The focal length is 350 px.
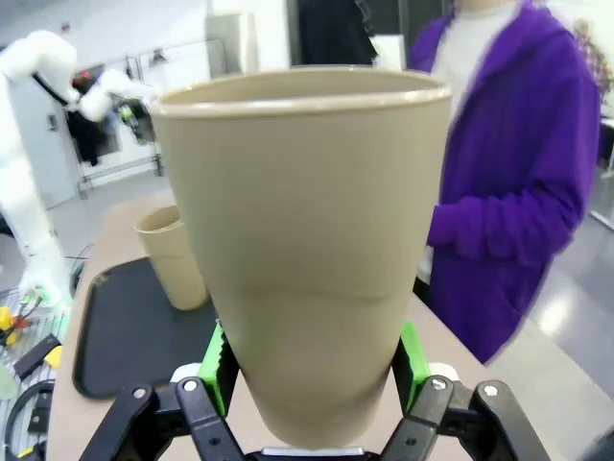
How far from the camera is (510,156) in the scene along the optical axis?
0.494 m

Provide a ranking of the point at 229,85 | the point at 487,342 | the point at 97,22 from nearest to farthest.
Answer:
the point at 229,85 → the point at 487,342 → the point at 97,22

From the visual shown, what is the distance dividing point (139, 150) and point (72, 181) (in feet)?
3.005

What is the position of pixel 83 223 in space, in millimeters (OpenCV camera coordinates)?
(-2187, -152, 2836)

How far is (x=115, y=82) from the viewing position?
2.981 ft

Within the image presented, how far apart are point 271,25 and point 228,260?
444.8 cm

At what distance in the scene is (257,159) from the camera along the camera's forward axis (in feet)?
0.183

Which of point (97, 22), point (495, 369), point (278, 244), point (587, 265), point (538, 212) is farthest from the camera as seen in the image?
point (97, 22)

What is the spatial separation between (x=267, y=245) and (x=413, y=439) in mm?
59

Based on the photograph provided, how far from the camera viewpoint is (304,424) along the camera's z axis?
11.9cm

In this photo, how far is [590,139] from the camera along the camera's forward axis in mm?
400

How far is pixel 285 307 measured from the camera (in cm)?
8.0

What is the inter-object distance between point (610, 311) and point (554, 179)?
1.923 meters

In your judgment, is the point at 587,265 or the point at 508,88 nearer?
the point at 508,88

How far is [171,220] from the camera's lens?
0.521 meters

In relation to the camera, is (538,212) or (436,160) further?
(538,212)

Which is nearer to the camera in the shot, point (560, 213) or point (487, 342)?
point (560, 213)

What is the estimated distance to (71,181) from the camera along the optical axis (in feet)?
11.055

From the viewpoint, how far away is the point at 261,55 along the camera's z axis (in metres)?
3.774

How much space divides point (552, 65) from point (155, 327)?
29.14 inches

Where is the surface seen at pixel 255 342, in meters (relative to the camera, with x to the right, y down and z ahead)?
(-0.016, 0.028, 0.092)

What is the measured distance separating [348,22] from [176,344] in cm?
214.6

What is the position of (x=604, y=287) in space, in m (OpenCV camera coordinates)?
(1.953, 0.323, 1.723)
